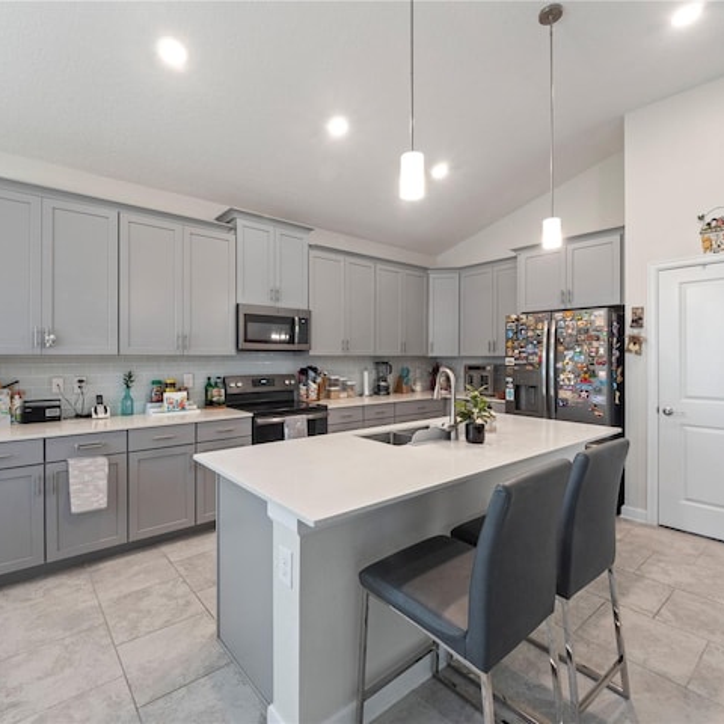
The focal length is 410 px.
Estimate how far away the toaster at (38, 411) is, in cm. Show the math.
Edges: (20, 412), (61, 410)
True span ≈ 28.5 cm
Span in the image = √((61 − 20)² + (412 − 410)²) = 41 px
Distance = focal length × true span / span in the image = 410 × 28.5 / 41 = 285.0 cm
